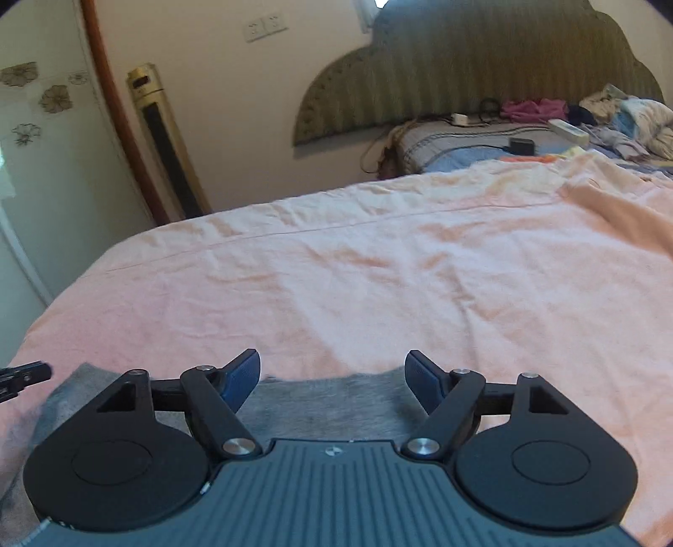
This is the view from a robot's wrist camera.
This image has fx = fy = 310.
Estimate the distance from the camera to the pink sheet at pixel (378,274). The depth is 29.6 centimeters.
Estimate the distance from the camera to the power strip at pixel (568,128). The depth is 62.4 centimeters.
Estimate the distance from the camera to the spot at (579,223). The depth is 26.4 centimeters.
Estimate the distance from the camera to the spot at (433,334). The depth is 21.9 centimeters.
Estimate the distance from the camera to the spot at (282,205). The depth is 52.3 centimeters.
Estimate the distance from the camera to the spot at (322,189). The depth is 123.6 centimeters.
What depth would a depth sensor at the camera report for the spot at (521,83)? It's 88.0 centimeters away.
